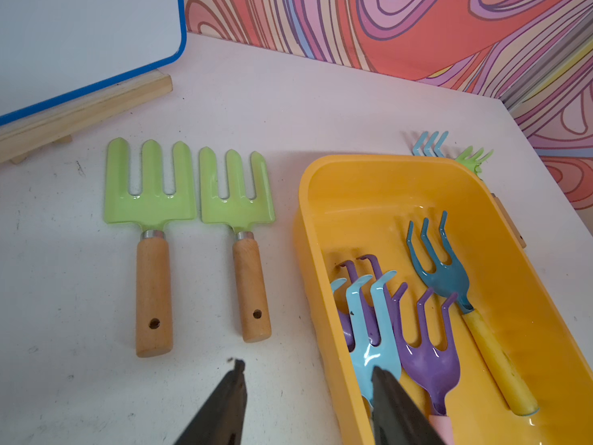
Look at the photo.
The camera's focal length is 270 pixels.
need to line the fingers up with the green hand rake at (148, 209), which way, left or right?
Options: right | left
left
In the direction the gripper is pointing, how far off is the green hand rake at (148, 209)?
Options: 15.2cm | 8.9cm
15.2cm
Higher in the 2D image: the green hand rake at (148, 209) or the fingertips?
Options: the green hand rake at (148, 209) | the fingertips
the green hand rake at (148, 209)
